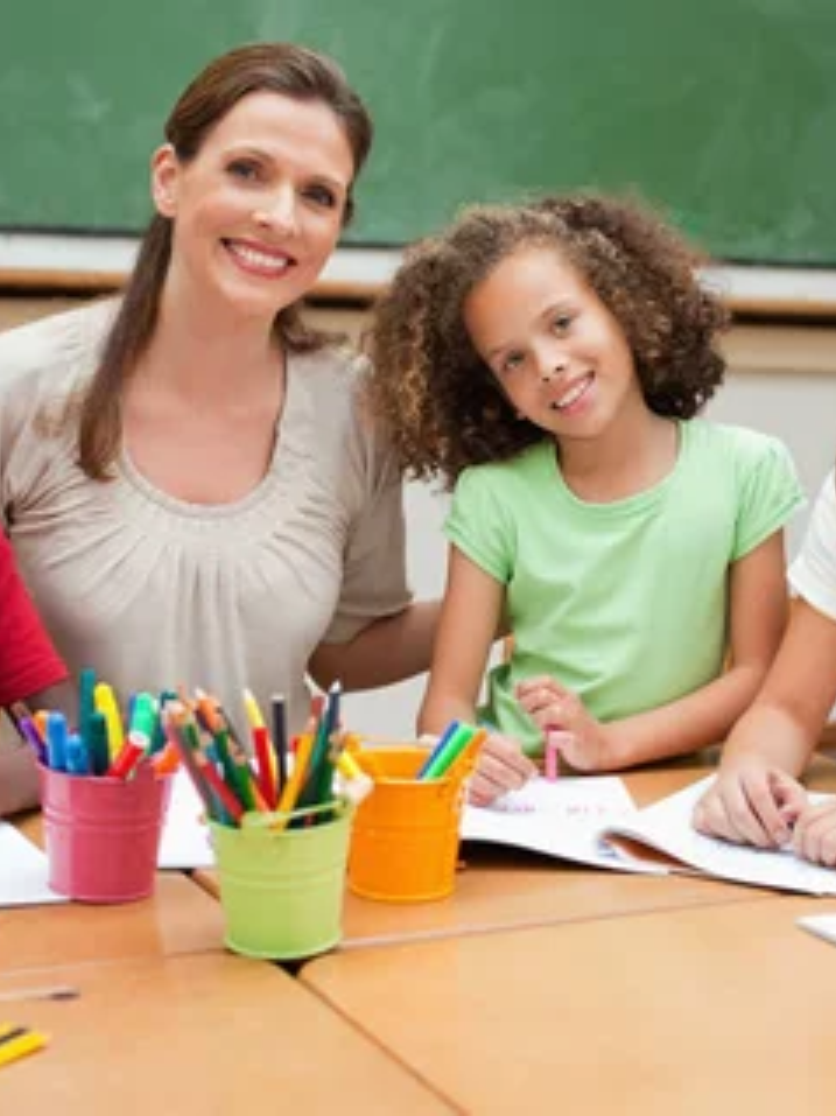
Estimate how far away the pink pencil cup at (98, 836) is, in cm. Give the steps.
Edge pixels: (107, 776), (107, 905)
Real size ≈ 8.9 cm
Size in pixels = 905 - 776 = 129 px
Focal length ≈ 1700 px
Distance = focal length × real size / size in pixels = 1700 × 8.9 / 129 = 117.3 cm
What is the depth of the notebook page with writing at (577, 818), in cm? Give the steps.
Edge pixels: (460, 836), (669, 866)
Real size ≈ 17.6 cm
Size in pixels = √((669 - 460)² + (866 - 836)²) = 211 px
Distance = focal length × real size / size in pixels = 1700 × 17.6 / 211 = 141.8 cm
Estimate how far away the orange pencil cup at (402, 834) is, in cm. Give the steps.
Edge pixels: (409, 744), (409, 904)
Real size ≈ 11.4 cm
Size in pixels = 904 - 744 = 160 px
Distance = focal length × real size / size in pixels = 1700 × 11.4 / 160 = 121.1 cm
